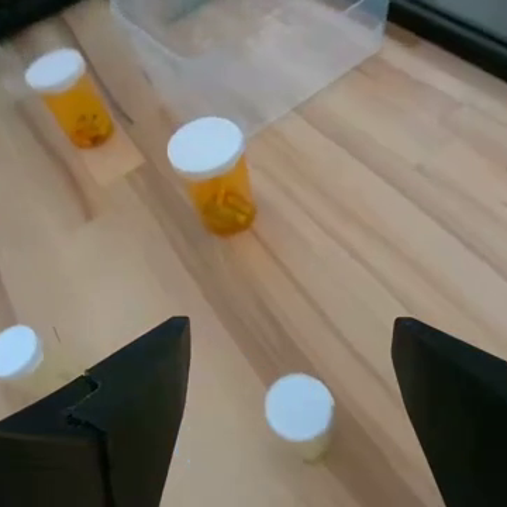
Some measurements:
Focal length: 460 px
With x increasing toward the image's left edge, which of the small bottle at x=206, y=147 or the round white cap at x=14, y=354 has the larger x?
The round white cap.
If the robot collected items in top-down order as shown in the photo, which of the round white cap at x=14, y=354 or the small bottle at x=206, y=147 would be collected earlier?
The small bottle.
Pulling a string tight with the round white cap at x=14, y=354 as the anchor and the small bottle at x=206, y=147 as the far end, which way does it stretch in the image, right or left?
Right.
